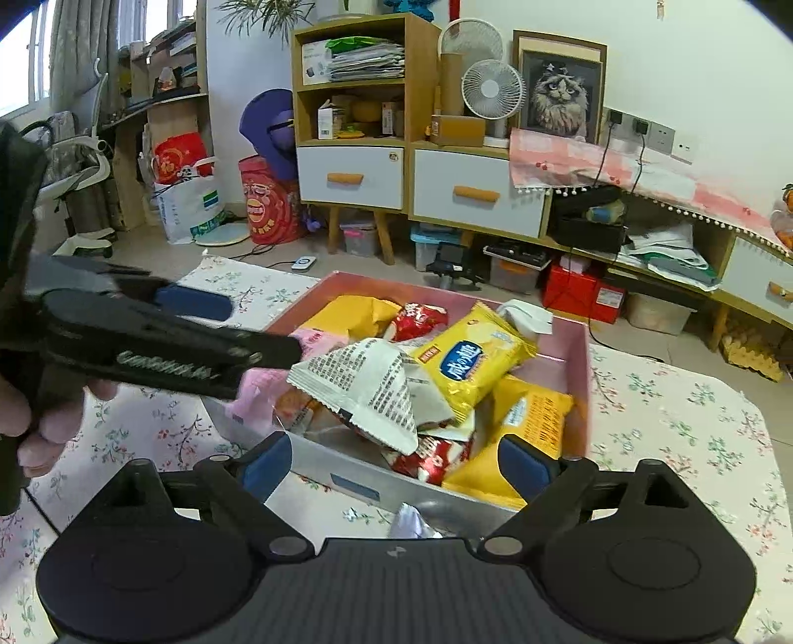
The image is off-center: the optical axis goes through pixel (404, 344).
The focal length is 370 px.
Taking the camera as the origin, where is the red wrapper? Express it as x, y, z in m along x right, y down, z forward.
(0.017, 0.060, 0.197)
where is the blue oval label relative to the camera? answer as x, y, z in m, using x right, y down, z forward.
(0.046, 0.005, 0.238)
